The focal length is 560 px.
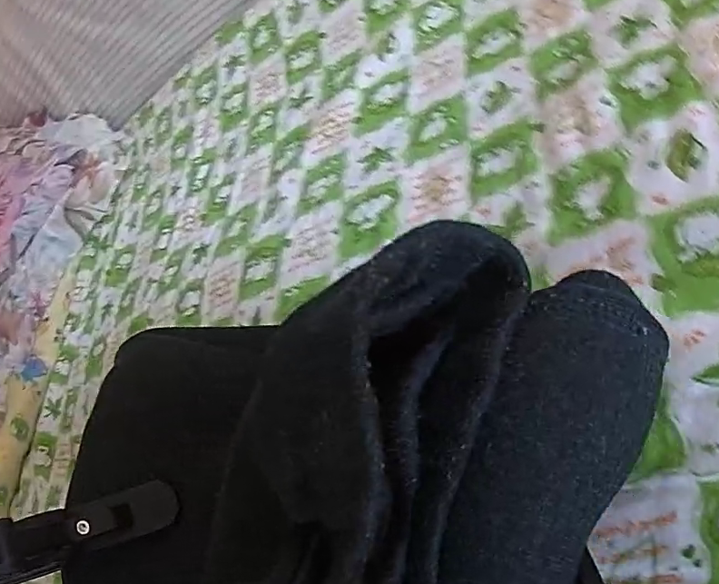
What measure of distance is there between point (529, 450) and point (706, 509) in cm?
6.9

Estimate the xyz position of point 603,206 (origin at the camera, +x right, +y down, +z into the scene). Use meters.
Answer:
(0.091, -0.035, 0.198)

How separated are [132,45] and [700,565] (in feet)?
2.096

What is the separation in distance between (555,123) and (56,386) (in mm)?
514

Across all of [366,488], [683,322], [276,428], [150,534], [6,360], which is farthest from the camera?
[6,360]

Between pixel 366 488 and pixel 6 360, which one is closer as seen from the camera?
pixel 366 488

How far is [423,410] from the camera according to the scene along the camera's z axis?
0.104 metres

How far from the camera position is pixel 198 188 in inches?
18.42

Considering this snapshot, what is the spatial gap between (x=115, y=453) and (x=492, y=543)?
0.605 ft

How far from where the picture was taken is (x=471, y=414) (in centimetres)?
9.9

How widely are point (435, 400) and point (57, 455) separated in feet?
1.601

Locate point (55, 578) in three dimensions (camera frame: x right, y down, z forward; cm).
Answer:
(-26.2, 21.8, 36.9)

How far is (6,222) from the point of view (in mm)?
534

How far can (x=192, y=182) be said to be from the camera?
47.7 cm

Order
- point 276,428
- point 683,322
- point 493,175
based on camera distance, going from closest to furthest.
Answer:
point 276,428 < point 683,322 < point 493,175

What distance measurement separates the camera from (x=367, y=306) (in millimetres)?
108

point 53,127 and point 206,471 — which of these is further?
point 53,127

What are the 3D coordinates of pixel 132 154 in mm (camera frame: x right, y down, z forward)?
(-264, -166, 600)

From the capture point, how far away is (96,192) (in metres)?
0.582

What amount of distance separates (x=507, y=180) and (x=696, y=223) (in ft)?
0.325

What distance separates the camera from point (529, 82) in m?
0.271

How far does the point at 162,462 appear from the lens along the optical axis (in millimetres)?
205
